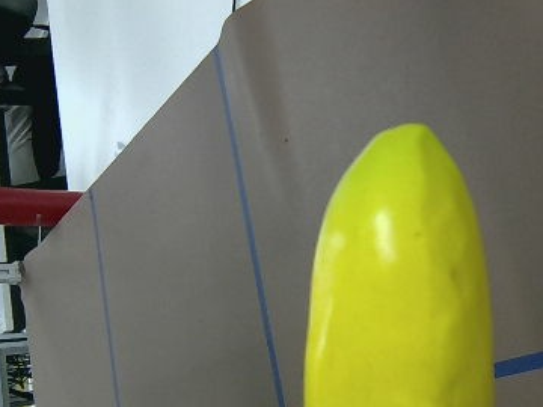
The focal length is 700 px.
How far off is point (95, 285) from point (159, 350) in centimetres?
22.6

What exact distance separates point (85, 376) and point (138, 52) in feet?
1.74

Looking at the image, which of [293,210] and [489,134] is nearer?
[489,134]

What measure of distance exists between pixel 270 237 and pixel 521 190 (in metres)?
0.29

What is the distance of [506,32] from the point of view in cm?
44.7

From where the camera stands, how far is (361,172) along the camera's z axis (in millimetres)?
144

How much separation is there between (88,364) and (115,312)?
14.0cm

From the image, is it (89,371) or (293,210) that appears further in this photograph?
(89,371)

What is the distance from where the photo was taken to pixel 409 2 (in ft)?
1.71

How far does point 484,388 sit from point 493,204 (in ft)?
1.12

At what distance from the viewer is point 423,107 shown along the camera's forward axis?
1.662 feet

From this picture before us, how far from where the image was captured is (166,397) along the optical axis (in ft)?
2.79

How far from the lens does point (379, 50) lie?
1.802 feet

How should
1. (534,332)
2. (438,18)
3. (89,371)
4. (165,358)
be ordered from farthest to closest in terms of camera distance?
(89,371) > (165,358) > (438,18) > (534,332)

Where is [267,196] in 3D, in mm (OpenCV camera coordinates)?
(-3, -6, 674)

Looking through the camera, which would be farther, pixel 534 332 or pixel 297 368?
pixel 297 368

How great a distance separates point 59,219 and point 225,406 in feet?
2.15

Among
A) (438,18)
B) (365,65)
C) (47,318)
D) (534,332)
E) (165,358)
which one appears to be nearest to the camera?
(534,332)

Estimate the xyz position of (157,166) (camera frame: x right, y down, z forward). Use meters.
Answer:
(-0.138, -0.044, 0.880)

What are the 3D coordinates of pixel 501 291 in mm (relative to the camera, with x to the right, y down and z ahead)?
(150, 57, 441)

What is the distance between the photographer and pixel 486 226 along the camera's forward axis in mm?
454

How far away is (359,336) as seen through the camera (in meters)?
0.13

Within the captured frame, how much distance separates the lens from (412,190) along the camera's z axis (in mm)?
135
